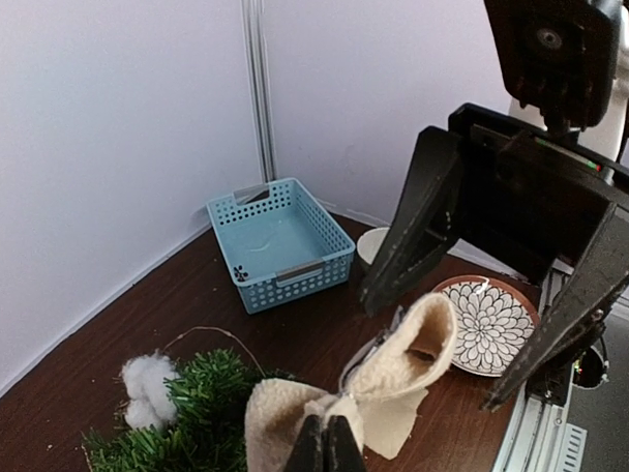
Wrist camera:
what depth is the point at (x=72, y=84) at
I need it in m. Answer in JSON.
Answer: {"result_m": 0.453}
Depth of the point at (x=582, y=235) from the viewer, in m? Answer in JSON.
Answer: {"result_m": 0.108}
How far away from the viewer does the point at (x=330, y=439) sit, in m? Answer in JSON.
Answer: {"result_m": 0.077}
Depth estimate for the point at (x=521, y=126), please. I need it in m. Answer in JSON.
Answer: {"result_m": 0.126}
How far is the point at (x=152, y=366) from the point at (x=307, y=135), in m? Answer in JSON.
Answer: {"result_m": 0.697}
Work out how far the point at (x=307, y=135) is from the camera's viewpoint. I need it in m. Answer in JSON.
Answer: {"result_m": 0.815}
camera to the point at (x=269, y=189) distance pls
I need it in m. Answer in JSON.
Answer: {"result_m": 0.772}
